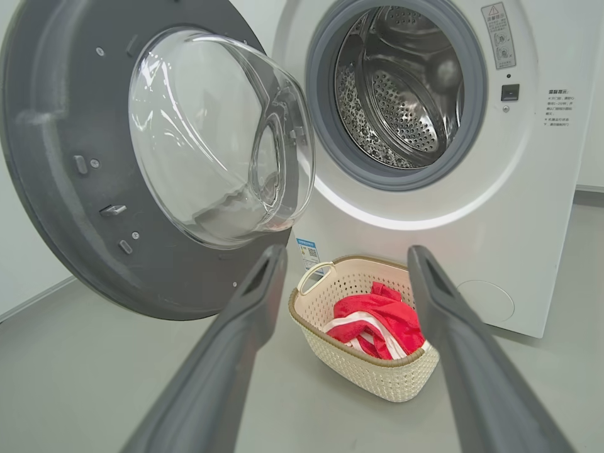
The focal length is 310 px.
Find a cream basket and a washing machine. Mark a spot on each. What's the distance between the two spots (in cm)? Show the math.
Cream basket: pixel (392, 378), depth ≈ 44.1 cm
Washing machine: pixel (387, 139), depth ≈ 83.5 cm
Offset across the image ≈ 45.6 cm
Depth offset = 83.5 − 44.1 = 39.4 cm
Straight-line distance = √(offset across the image² + depth offset²) = √(45.6² + 39.4²) = 60.3 cm
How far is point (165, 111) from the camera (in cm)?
28.3
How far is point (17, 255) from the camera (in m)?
0.851
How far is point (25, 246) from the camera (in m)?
0.863
